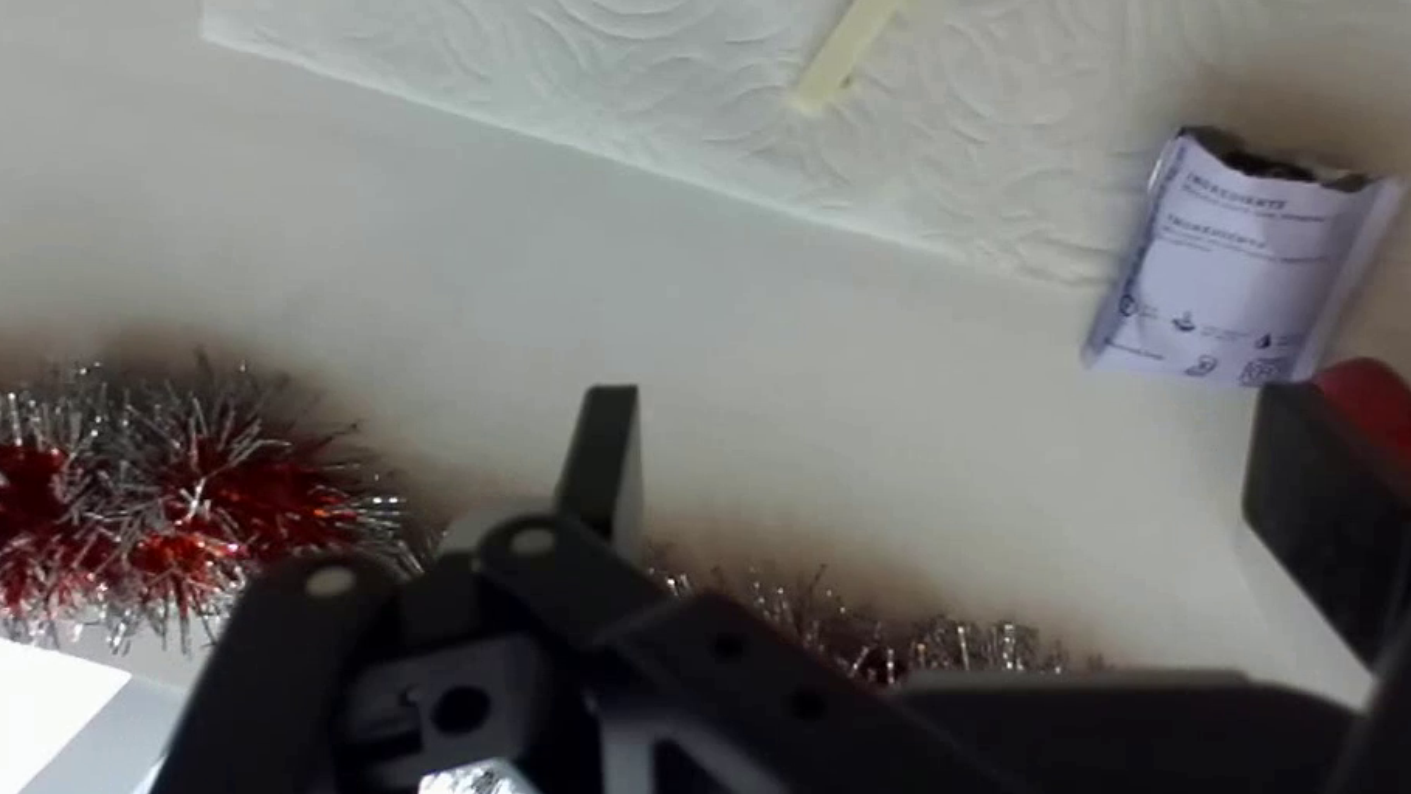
<question>How wide should I open the fingers to get around the small opened packet? A rough figure will do.</question>
<answer>Around 0.06m.</answer>
<question>Depth to the small opened packet, please. A rough figure will do.</question>
<answer>Around 0.29m.</answer>
